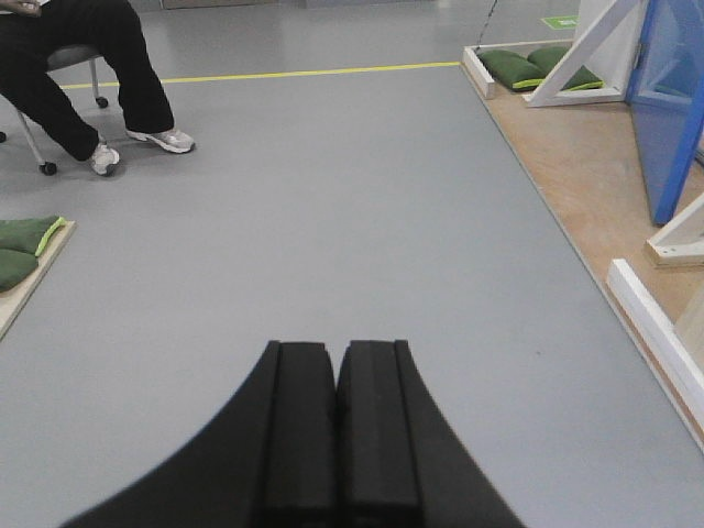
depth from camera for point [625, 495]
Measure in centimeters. Somewhere near 99cm.
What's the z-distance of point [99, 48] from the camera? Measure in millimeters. That's 2062mm.
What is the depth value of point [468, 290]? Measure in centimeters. Roughly 146cm from the viewpoint.
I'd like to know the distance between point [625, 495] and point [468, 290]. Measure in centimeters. Somewhere around 60cm.
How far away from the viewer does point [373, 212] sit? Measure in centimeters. Maybe 179cm.
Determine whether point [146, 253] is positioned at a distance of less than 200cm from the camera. yes
